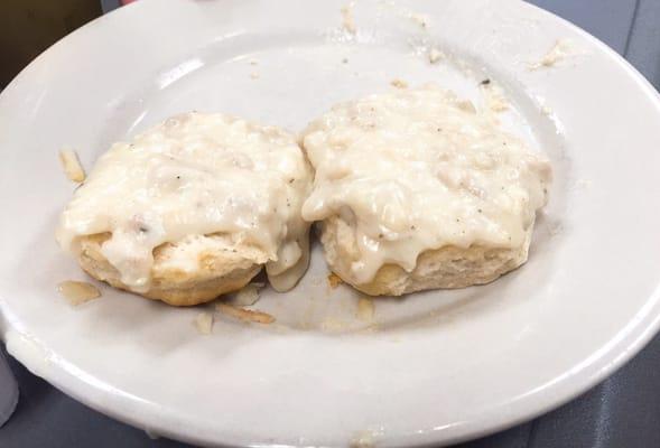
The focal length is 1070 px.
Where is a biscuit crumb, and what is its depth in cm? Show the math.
Position in the image: (244, 314)
Opposite edges: (215, 307), (273, 320)
Apparent span = sqrt((273 - 215)^2 + (320 - 307)^2) = 59 px
Real span: about 2.0 cm
Depth = focal length * real span / apparent span = 1070 * 2.0 / 59 = 36.3 cm
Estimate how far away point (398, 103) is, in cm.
39.2
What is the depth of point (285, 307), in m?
0.37
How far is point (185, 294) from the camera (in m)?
0.35
